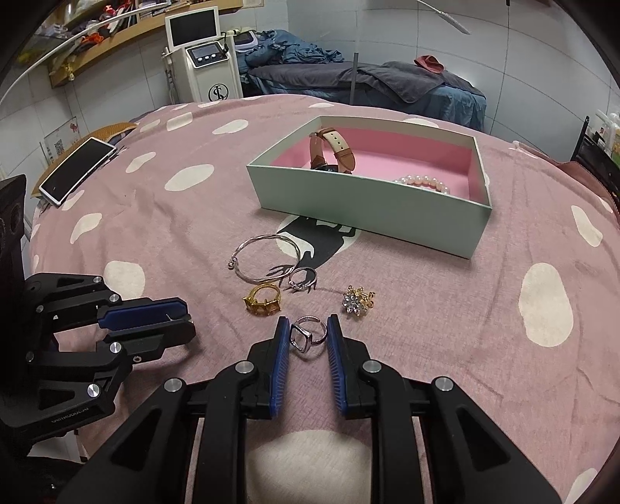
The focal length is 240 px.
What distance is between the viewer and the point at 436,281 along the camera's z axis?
0.474 ft

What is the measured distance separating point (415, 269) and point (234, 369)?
131mm

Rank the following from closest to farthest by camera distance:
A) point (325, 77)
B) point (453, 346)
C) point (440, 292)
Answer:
point (453, 346)
point (440, 292)
point (325, 77)

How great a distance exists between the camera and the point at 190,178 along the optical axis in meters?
0.269

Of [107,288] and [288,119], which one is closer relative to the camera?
[107,288]

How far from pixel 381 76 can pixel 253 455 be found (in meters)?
0.969

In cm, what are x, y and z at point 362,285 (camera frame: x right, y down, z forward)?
(3.4, 1.6, 15.2)

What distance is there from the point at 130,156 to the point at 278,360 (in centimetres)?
56.4

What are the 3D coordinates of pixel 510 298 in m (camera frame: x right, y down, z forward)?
(0.139, 0.026, 0.120)

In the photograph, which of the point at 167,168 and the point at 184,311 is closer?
the point at 184,311

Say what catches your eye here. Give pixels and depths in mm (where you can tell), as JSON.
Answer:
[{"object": "small silver ring", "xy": [302, 279]}, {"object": "silver bangle", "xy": [266, 259]}, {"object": "gold ring", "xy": [262, 299]}, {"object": "mint box", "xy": [371, 211], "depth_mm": 169}, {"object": "tan-strapped watch", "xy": [336, 147], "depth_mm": 197}, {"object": "treatment bed", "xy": [387, 83], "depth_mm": 628}]

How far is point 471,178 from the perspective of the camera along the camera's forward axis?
7.58 inches

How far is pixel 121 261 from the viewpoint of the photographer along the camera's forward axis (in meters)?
0.177

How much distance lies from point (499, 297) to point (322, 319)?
12.3 cm

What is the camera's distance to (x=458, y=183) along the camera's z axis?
0.213 m

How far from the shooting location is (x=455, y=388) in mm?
61

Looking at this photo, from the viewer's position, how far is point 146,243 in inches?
7.80

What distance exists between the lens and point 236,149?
12.36 inches
